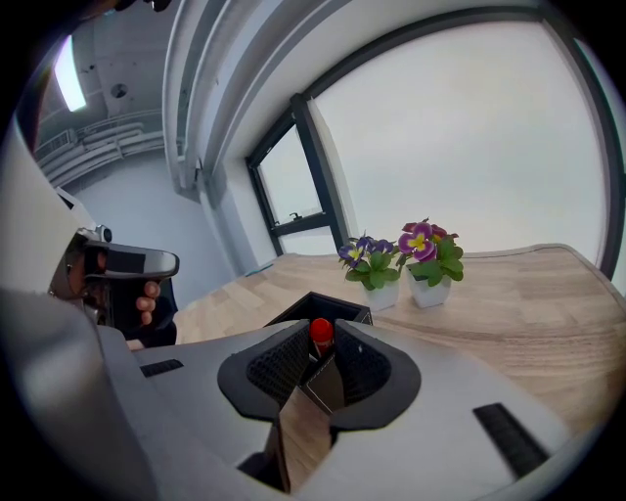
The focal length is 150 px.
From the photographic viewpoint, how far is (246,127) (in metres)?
0.91

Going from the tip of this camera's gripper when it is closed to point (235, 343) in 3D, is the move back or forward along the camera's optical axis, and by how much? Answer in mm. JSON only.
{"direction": "back", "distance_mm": 40}

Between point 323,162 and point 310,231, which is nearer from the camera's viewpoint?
point 323,162

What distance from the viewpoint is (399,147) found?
600 mm

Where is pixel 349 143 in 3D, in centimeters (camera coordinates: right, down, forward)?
(18.1, -62.6, 75.9)

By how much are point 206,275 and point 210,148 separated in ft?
5.58

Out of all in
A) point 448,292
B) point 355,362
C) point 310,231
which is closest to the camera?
point 355,362

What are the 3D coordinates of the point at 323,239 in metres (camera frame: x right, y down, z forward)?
(0.033, -0.073, 1.145)

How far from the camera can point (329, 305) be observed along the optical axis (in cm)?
16.2

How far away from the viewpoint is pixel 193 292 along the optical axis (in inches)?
67.33

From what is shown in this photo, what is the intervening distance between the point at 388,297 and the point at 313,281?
275mm

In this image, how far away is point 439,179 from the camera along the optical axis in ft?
1.77

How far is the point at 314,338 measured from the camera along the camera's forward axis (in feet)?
0.33

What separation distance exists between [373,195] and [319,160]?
38.9 cm

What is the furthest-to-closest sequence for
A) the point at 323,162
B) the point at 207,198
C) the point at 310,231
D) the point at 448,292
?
the point at 207,198 > the point at 310,231 > the point at 323,162 > the point at 448,292

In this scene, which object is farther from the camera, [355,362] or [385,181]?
[385,181]

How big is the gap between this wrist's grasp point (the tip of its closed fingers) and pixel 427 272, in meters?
0.18

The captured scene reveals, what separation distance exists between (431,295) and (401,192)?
0.66 metres

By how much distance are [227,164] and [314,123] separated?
3.445 ft

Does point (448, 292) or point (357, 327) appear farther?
point (448, 292)

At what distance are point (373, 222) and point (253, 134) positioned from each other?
1246 millimetres

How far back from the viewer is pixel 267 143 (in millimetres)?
1122

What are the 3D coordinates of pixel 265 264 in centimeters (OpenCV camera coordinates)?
(-34.8, 10.5, 92.3)

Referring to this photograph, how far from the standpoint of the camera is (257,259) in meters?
1.47

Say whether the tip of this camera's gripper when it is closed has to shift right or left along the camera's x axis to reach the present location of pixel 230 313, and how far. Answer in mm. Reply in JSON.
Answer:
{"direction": "left", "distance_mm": 289}

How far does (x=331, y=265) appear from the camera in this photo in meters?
0.56

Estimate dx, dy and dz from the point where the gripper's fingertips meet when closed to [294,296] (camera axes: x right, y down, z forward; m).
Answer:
(-0.065, 0.088, 0.317)
